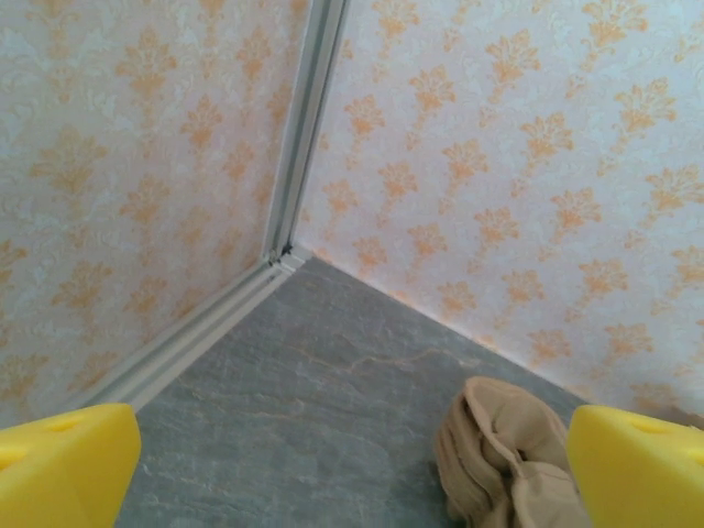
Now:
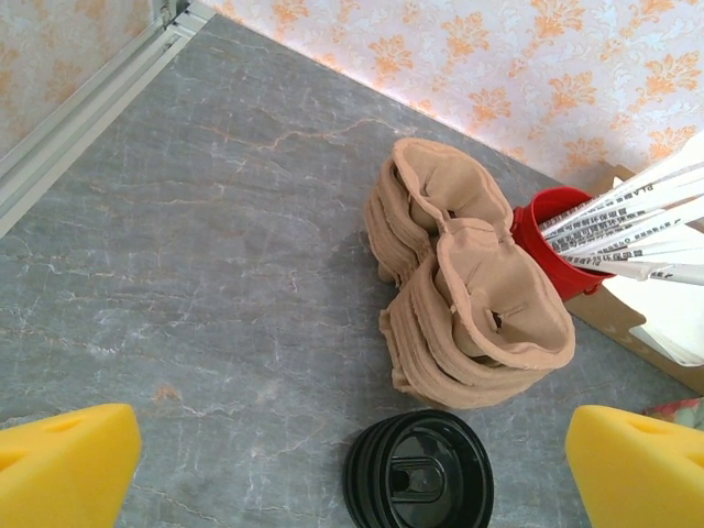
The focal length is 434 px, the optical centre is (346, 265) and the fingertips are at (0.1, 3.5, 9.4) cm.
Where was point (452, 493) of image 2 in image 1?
out of view
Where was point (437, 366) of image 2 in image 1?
out of view
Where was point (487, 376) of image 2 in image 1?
out of view
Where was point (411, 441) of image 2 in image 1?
out of view
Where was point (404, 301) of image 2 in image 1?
out of view
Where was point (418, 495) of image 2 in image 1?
out of view
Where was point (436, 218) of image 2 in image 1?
[508, 460]
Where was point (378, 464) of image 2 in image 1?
out of view
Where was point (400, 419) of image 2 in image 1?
out of view
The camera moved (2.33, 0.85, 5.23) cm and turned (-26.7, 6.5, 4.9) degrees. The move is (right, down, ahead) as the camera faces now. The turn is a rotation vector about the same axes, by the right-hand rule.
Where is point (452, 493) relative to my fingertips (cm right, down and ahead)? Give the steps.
Match in image 1: out of view, so can't triangulate
Estimated depth ≈ 30.8 cm
Right of the camera ≈ 7.6 cm
Down from the camera ≈ 16.4 cm
From the fingertips = (right, down, depth) - fingertips = (7.6, 16.4, 30.8) - (0.1, 3.5, 9.4) = (7.5, 12.9, 21.4) cm
Would the fingertips close on that exact spot? no
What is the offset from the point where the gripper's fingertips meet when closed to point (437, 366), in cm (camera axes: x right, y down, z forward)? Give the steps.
Match in image 1: out of view, so can't triangulate
Estimated depth ≈ 30.3 cm
Right of the camera = (x - centre x) * depth / focal length = (437 - 346) * 30.3 / 434 = 6.4 cm
Down from the camera = (y - centre y) * depth / focal length = (366 - 265) * 30.3 / 434 = 7.1 cm
From the fingertips = (right, down, depth) - fingertips = (6.4, 7.1, 30.3) - (0.1, 3.5, 9.4) = (6.3, 3.6, 20.9) cm
Would the fingertips close on that exact spot? no
